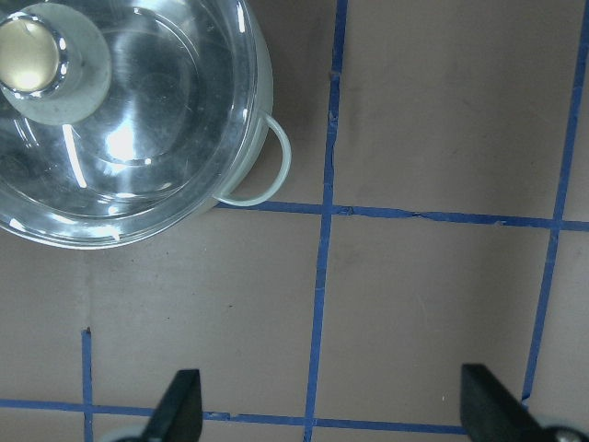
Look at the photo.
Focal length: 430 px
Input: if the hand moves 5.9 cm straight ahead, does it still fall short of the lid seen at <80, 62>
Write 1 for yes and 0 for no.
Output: 1
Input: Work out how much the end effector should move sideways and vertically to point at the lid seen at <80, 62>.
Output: 13.6 cm left, 14.2 cm up.
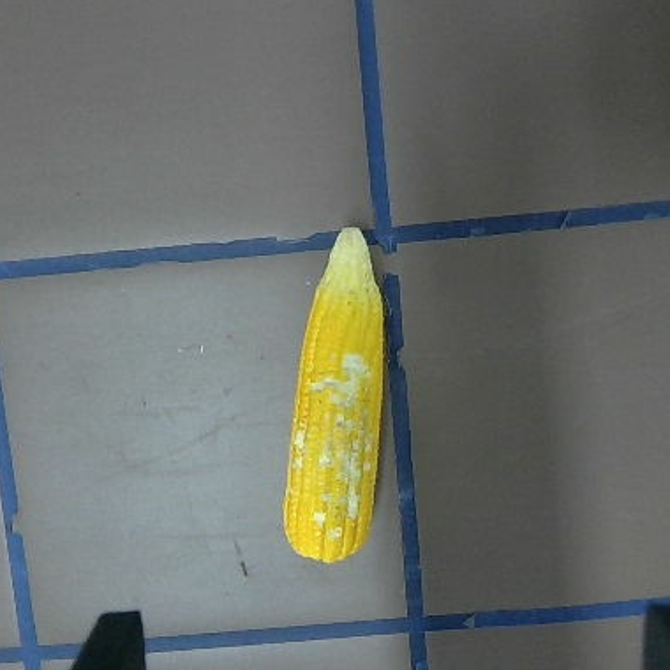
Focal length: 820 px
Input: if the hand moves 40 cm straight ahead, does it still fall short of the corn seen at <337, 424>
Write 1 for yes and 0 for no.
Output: 0
